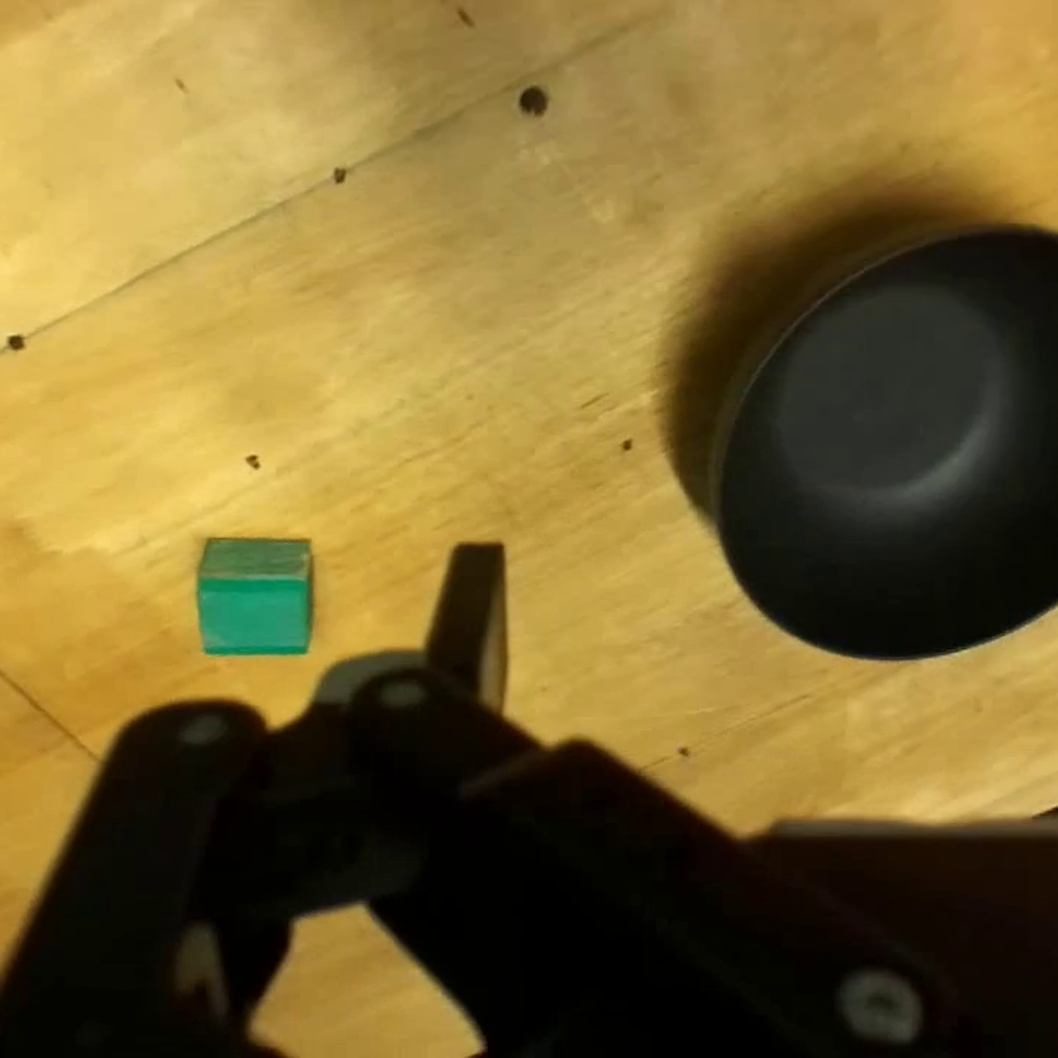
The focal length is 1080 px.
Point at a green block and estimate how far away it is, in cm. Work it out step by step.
Position in the image: (254, 601)
Edges: (197, 597), (312, 597)
Size in pixels = 312 - 197 = 115 px
Actual size ≈ 4.3 cm
Depth = focal length · actual size / size in pixels = 1080 · 4.3 / 115 = 40.4 cm
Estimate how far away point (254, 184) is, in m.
0.364
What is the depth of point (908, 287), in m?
0.399
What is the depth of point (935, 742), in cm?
52.0
